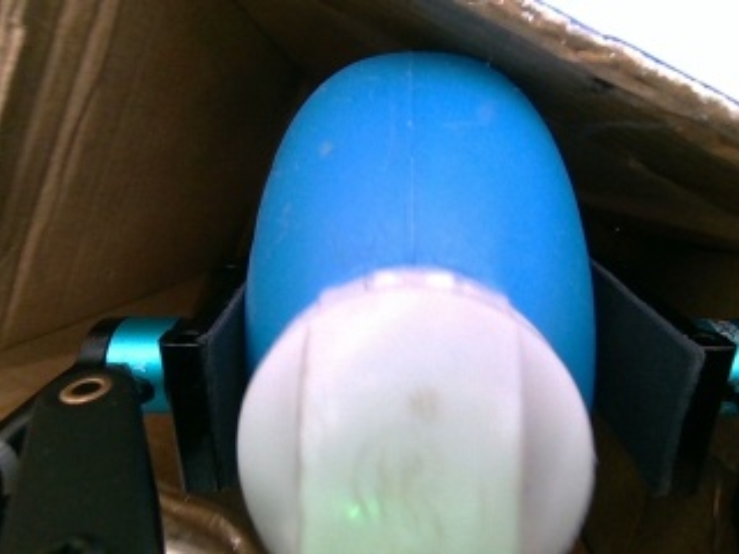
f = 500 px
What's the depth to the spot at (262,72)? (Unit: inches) ~6.5 in
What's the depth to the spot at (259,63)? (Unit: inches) ~6.3 in
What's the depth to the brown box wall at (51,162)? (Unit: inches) ~3.6 in
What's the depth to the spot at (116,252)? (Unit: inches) ~5.1 in
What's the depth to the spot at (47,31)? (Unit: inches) ~3.1 in
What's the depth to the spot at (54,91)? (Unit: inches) ~3.4 in
